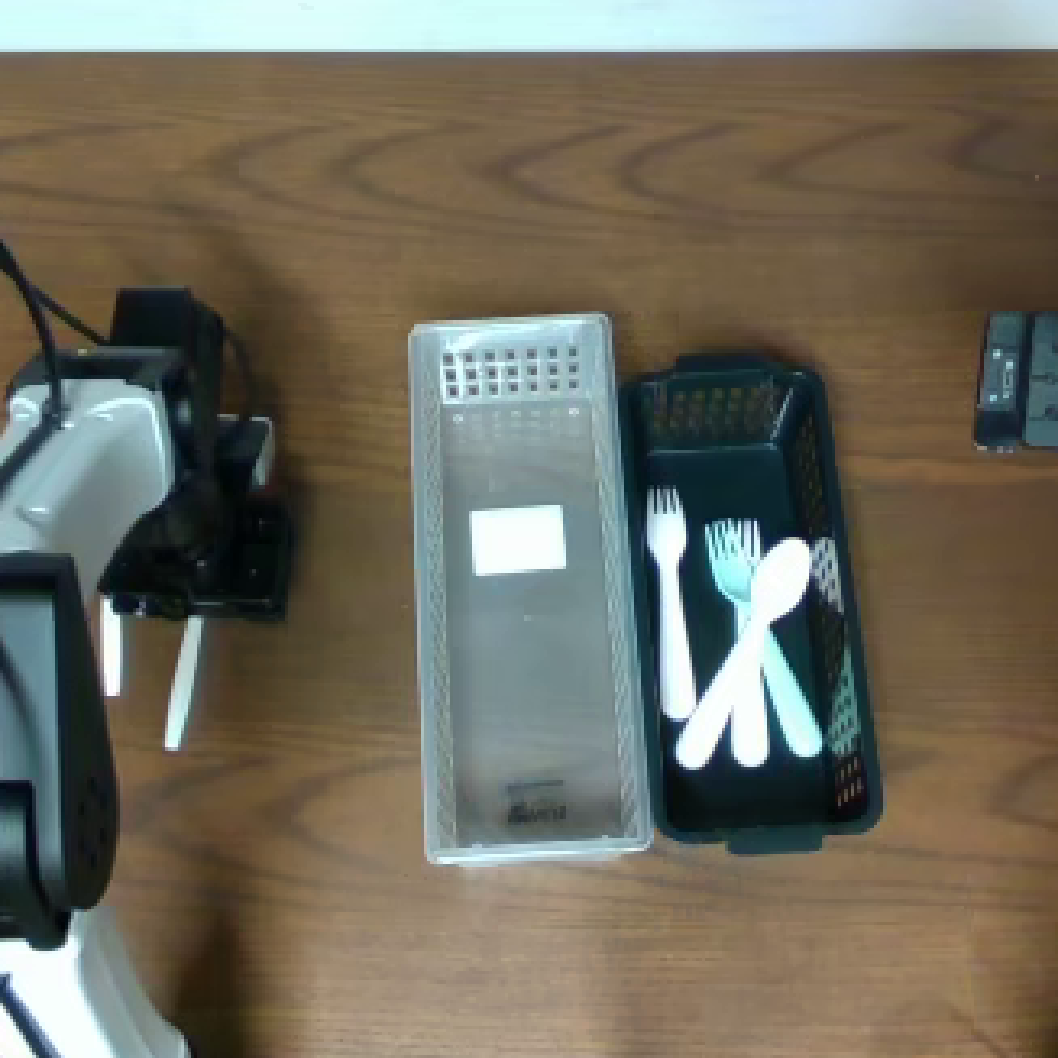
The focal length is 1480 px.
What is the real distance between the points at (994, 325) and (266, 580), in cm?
41.7
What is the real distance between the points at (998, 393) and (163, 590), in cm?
46.6
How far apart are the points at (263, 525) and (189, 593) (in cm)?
5.8
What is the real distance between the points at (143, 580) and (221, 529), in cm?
7.1
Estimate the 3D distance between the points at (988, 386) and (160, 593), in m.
0.464
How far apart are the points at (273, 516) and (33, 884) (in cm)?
38.7
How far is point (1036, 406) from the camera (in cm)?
70.3
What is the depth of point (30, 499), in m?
0.560
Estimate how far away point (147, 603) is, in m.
0.870
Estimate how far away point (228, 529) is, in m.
0.818
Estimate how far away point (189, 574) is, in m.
0.821
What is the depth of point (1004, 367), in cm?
72.3
